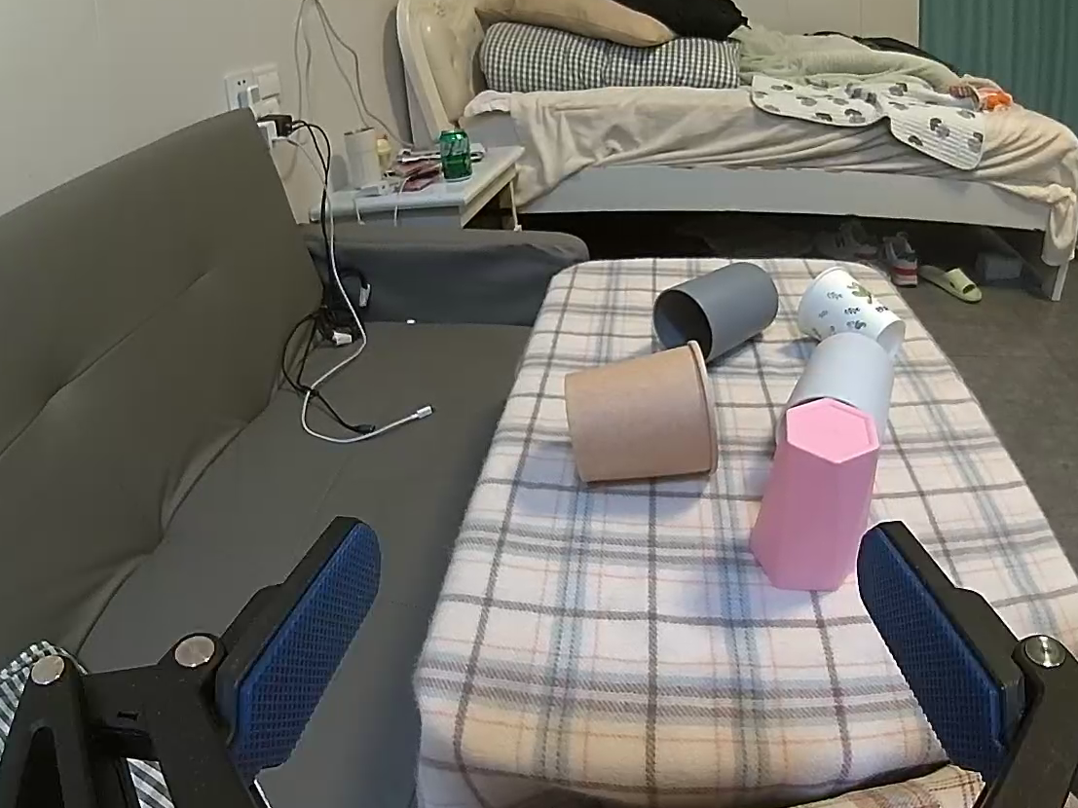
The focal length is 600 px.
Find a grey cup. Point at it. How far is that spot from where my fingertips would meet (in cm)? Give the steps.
Where the fingertips would meet: at (616, 511), depth ≈ 13.1 cm
Grey cup: at (717, 312), depth ≈ 48.7 cm
Ahead = object depth - fingertip depth = 48.7 - 13.1 = 35.6 cm
Right of the fingertips ≈ 8.2 cm
Down from the fingertips ≈ -7.0 cm
Distance = √(ahead² + right² + down²) = √(35.6² + 8.2² + (-7.0)²) = 37.2 cm
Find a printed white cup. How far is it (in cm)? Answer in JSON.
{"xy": [852, 312], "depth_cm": 48.3}
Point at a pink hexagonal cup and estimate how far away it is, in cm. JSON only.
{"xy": [814, 496], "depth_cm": 27.9}
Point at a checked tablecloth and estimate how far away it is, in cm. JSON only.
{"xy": [639, 624], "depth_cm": 29.8}
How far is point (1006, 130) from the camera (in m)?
1.438
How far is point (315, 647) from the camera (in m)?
0.077
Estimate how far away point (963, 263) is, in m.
1.833
